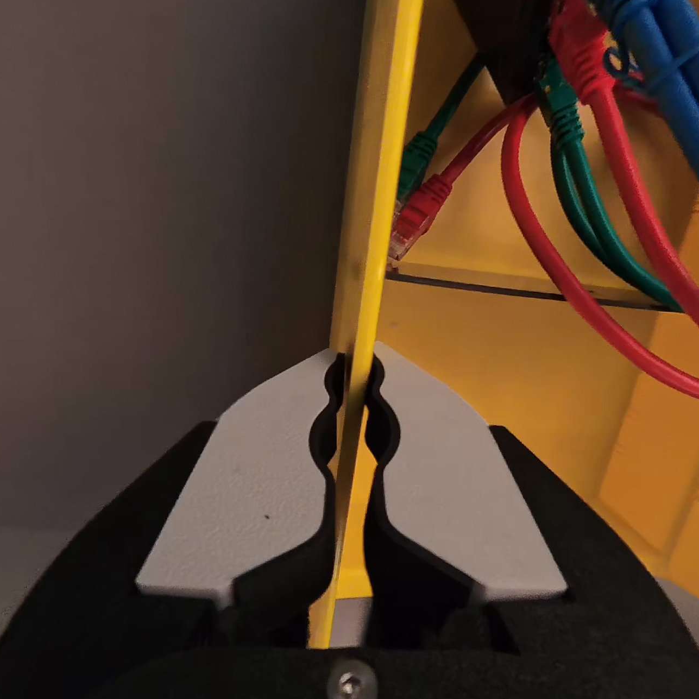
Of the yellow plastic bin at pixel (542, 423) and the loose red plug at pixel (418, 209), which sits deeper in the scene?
I'd go with the yellow plastic bin.

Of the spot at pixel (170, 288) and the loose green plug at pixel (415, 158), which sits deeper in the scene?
I'd go with the spot at pixel (170, 288).

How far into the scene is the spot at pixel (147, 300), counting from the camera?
That's 19.2 cm.

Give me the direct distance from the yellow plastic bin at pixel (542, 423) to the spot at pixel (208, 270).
Straight line: 19.1 cm.

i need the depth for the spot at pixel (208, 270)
Approximately 19.4 cm.

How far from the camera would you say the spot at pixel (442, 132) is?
18.8 cm from the camera.

